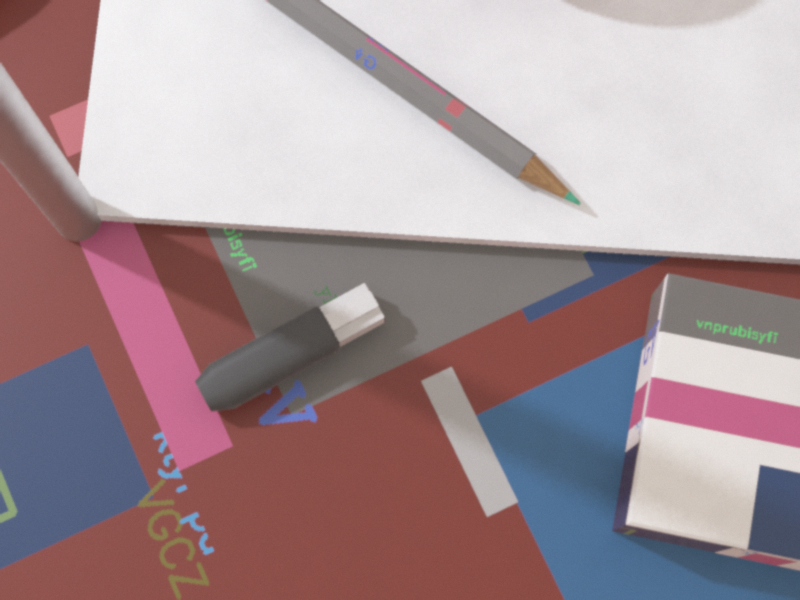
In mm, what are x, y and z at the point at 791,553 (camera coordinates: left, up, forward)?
(-102, -66, 356)

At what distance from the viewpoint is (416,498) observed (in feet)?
1.261

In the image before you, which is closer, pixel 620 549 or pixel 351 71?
pixel 620 549

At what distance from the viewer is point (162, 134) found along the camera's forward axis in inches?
15.85

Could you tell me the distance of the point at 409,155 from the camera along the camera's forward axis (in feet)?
1.317

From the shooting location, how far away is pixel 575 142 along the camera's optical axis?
0.403m

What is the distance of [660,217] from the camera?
15.65 inches

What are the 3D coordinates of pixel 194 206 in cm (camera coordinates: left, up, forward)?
(6.0, 2.7, 39.7)

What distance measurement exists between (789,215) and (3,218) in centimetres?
23.1

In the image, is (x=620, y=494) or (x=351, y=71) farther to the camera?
(x=351, y=71)

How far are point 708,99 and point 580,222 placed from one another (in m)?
0.055

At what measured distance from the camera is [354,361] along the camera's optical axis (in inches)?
15.50

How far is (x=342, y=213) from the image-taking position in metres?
0.397

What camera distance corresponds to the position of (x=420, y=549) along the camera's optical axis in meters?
0.381

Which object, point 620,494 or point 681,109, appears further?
point 681,109

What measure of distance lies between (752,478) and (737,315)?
0.145 ft

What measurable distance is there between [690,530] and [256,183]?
157 mm
